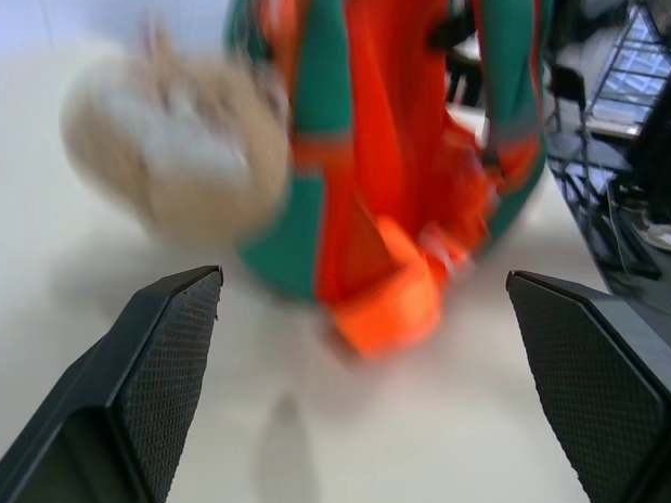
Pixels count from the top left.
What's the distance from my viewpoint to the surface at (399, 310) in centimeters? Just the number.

20.5

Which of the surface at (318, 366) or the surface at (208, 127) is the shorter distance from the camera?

surface at (208, 127)

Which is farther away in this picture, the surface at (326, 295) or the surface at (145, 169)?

surface at (326, 295)

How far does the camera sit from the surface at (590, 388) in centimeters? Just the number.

7.2

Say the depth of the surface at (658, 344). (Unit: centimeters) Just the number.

6.6

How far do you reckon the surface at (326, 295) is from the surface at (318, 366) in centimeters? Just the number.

3.6

